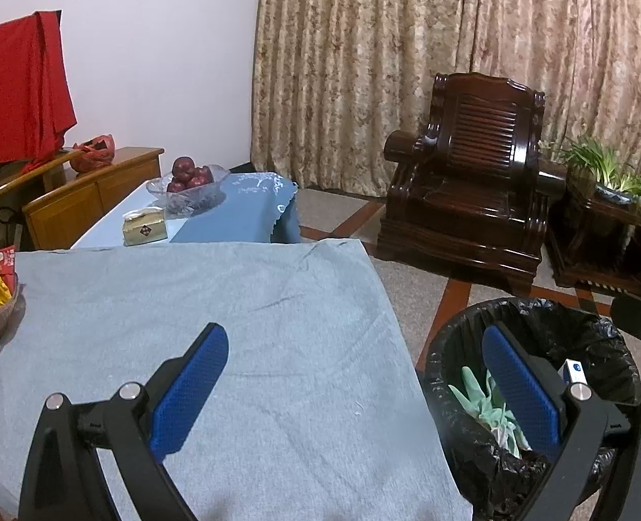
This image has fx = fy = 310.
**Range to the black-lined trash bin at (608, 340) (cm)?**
Looks like 32 cm.

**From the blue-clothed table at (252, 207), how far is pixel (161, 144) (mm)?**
I'd say 1436 mm.

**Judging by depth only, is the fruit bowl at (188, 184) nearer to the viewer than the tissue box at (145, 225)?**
No

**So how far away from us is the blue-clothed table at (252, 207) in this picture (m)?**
Its depth is about 0.89 m.

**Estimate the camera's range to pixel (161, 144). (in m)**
1.83 m.

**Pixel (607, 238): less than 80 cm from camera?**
No

